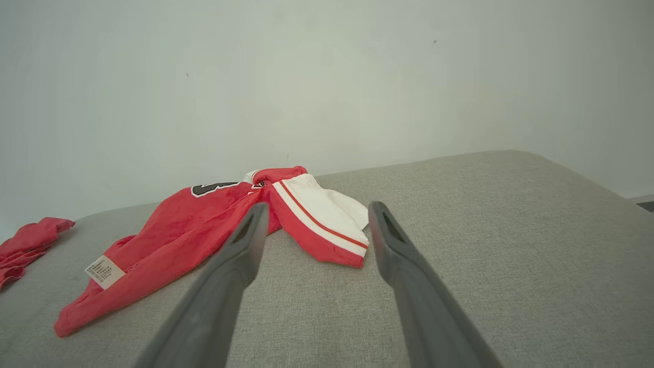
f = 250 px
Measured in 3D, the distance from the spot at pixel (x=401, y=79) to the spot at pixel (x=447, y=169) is 26.6 cm.
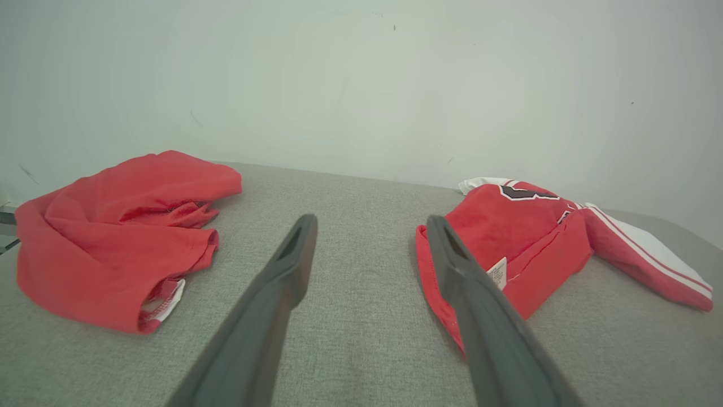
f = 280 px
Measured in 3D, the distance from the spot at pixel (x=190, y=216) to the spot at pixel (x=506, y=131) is 62.7 cm.
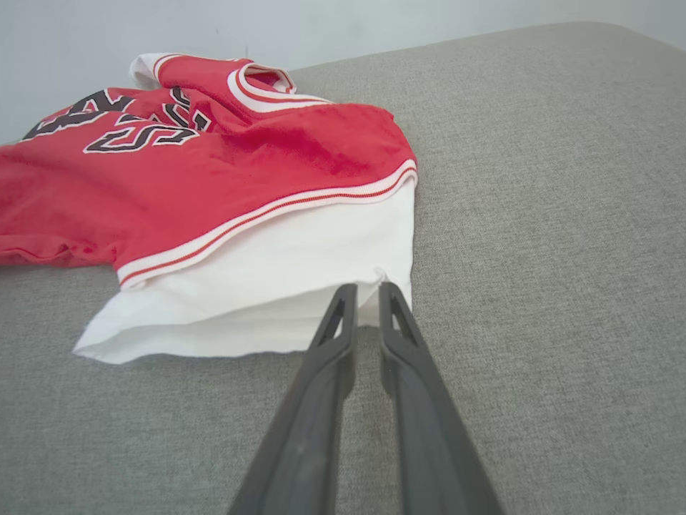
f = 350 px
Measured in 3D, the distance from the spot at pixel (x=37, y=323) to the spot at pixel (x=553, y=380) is 25.7 cm.
